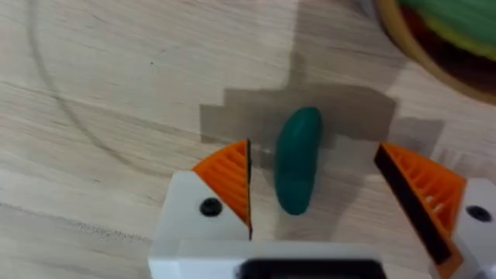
> How broad is the vegetable?
[A] 0.6cm [B] 1.9cm [C] 3.2cm [D] 1.1cm
[C]
